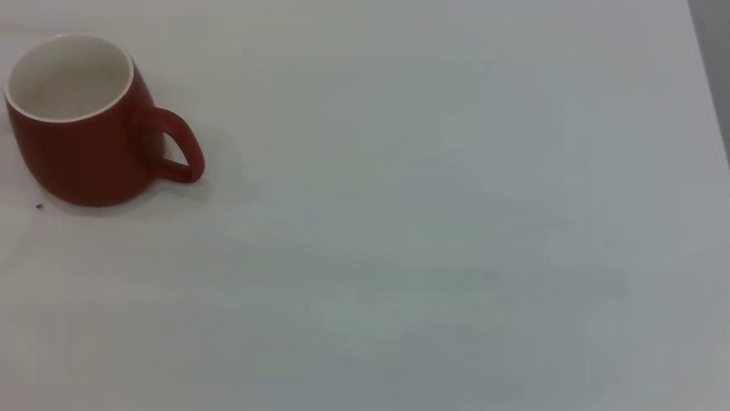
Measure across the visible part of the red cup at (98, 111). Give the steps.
True size ≈ 11.0 cm
Endpoints: (76, 36), (124, 200)
Apparent size = sqrt((124 - 76)^2 + (200 - 36)^2) = 171 px
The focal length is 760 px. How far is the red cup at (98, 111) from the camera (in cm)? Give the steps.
Distance from the camera = focal length * true size / apparent size = 760 * 11.0 / 171 = 48.9 cm
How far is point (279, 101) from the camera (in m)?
0.61
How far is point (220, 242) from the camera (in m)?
0.54
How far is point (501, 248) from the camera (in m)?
0.55
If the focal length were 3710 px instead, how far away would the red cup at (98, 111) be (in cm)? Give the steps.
Distance from the camera = focal length * true size / apparent size = 3710 * 11.0 / 171 = 238.7 cm
